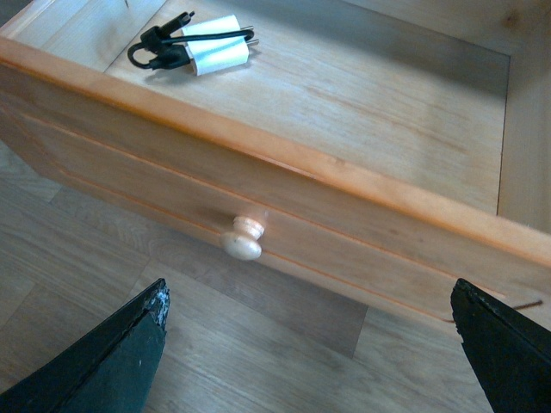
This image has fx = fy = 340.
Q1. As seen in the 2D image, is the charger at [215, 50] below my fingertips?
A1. no

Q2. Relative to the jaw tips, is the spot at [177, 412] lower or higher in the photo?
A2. lower

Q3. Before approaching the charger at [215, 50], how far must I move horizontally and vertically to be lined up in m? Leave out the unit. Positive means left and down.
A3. (0.057, -0.044)

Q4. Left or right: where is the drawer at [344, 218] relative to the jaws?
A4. right

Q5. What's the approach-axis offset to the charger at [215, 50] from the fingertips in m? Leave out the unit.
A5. 0.223

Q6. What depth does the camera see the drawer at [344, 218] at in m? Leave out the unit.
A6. 0.152

